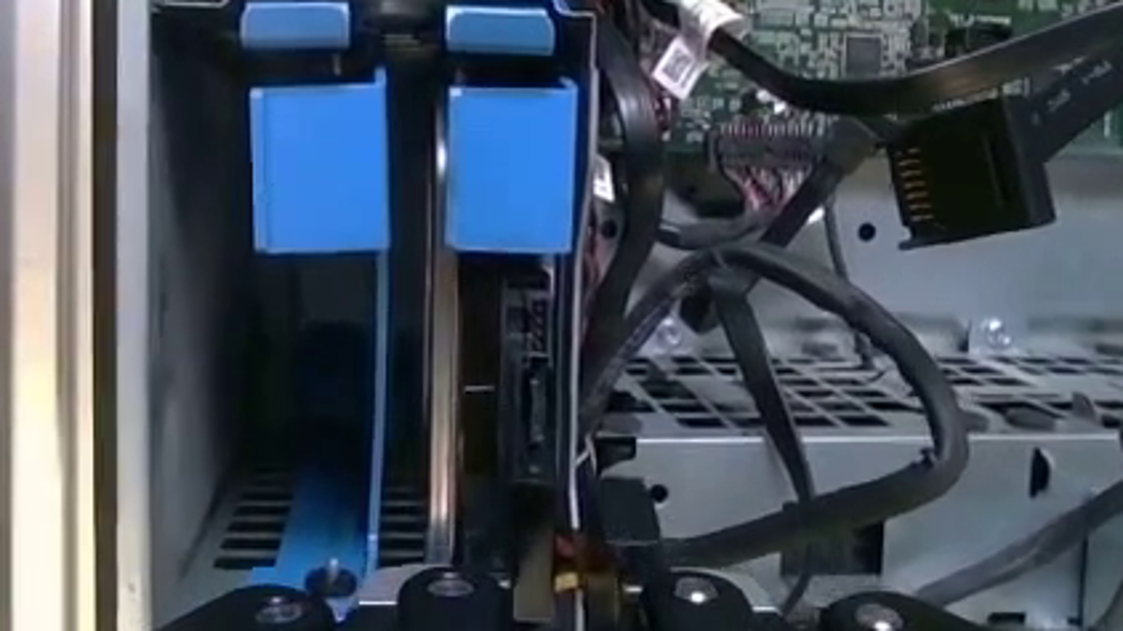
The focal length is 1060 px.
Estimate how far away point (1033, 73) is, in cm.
17.9
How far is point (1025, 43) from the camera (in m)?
0.180
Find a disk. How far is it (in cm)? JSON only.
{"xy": [509, 161], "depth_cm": 16.5}
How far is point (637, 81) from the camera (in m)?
0.206
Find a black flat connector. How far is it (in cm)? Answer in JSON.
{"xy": [967, 171], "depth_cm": 10.9}
